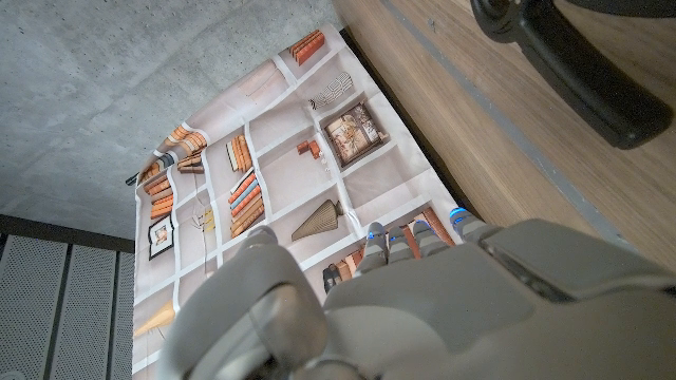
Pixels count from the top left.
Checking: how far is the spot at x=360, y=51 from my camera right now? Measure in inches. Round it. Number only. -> 28
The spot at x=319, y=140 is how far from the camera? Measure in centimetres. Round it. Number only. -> 62
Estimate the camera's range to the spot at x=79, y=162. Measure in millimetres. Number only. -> 925
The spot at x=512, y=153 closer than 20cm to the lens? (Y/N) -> N
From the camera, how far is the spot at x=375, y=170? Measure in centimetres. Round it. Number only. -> 52
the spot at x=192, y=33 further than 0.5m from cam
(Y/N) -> Y
